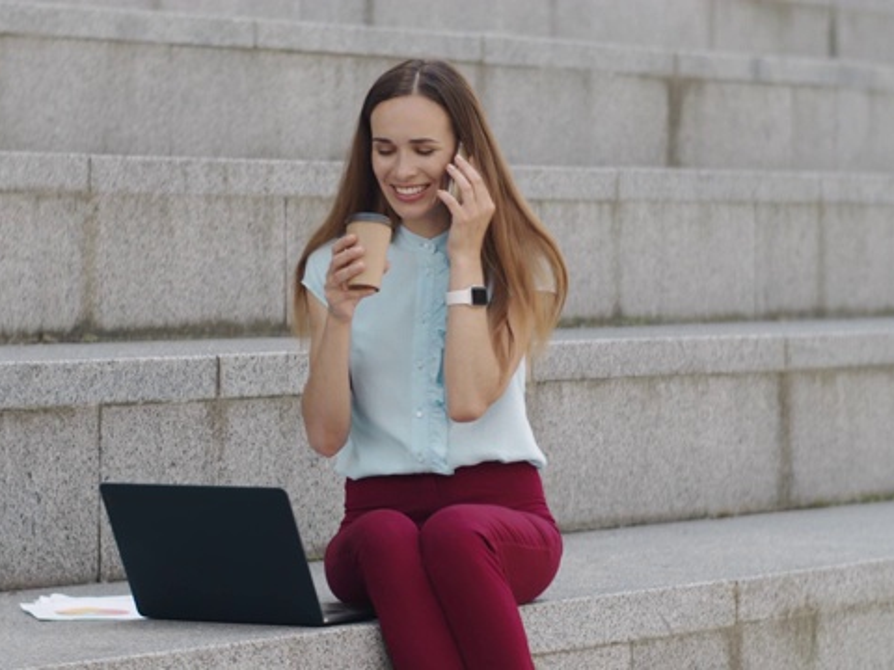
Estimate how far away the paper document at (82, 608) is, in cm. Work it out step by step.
Edges: (20, 607), (136, 607)
Physical span ≈ 28.9 cm
Span in pixels = 136 - 20 = 116 px
Focal length ≈ 2200 px
Distance from the camera = focal length * physical span / span in pixels = 2200 * 28.9 / 116 = 548.1 cm
